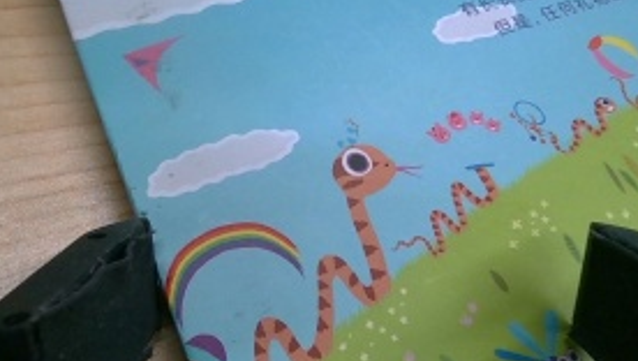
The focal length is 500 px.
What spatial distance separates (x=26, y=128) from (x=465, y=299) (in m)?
0.099

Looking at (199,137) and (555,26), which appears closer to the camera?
(199,137)

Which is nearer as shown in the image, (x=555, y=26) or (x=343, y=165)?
(x=343, y=165)

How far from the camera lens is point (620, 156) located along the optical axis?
0.361ft

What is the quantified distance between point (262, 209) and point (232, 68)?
0.105ft

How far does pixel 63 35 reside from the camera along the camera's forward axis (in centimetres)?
13.0

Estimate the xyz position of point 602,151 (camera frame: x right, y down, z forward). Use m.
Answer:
(0.062, -0.006, 0.110)

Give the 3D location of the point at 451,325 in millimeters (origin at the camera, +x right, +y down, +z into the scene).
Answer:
(24, 26, 89)

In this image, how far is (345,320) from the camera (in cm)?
8.8

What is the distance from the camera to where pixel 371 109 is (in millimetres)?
106

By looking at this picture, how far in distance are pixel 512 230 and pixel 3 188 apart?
4.04 inches

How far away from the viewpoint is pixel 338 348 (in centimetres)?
8.6

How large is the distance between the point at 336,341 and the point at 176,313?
0.092 ft

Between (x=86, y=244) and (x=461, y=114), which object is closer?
(x=86, y=244)

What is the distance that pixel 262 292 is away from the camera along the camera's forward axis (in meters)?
0.088

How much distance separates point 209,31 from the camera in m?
0.110

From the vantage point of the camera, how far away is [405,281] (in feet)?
0.300

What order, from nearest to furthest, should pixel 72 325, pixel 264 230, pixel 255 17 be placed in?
pixel 72 325 → pixel 264 230 → pixel 255 17

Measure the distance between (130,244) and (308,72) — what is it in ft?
0.169

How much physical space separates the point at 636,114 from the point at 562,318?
0.057m

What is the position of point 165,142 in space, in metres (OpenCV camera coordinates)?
(-0.030, -0.007, 0.098)

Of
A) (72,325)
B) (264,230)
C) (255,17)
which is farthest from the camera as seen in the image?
(255,17)

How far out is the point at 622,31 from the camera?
13.3 cm
